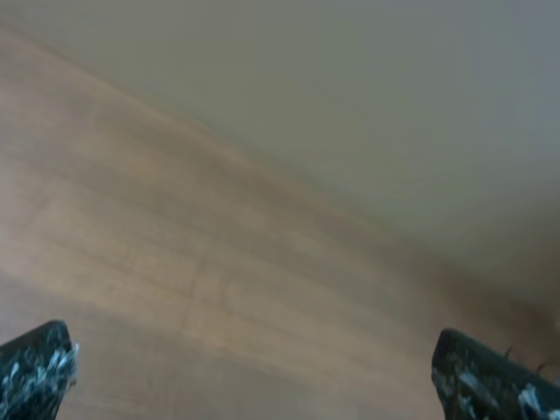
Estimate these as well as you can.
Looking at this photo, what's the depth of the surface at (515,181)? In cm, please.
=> About 74.0 cm
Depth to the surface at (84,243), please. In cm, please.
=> About 33.2 cm
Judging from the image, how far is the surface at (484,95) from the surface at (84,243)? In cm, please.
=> About 62.6 cm
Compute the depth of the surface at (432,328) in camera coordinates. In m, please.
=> About 0.574 m
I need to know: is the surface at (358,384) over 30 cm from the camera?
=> Yes
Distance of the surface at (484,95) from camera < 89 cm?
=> Yes
